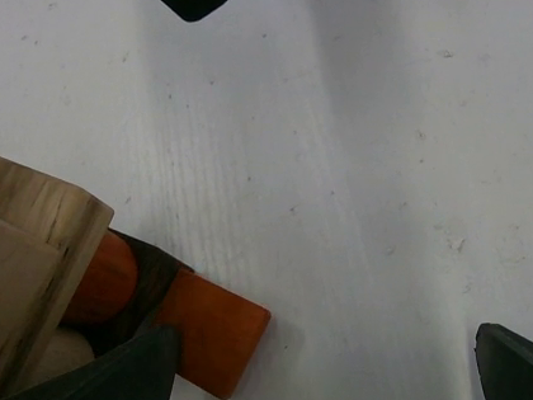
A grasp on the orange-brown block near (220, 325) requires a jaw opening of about 3 cm.
